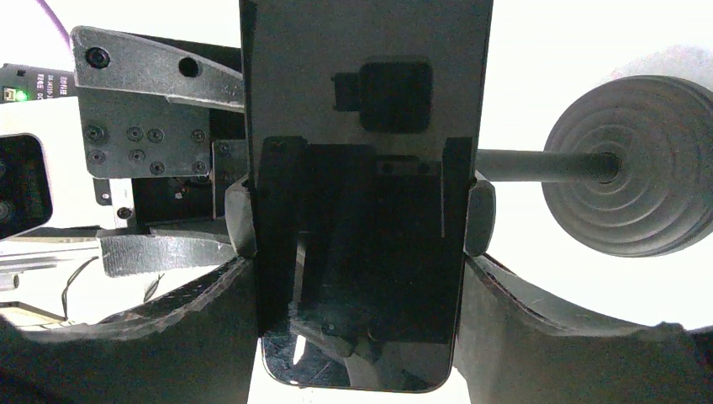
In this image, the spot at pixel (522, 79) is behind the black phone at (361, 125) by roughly 193 millimetres.
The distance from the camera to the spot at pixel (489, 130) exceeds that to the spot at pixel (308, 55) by 231 millimetres.
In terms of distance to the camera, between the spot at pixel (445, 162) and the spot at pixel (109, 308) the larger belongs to the spot at pixel (109, 308).
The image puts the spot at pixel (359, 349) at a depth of 127 millimetres.
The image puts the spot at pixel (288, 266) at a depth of 121 millimetres.
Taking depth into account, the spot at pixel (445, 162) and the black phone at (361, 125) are 28 millimetres apart.
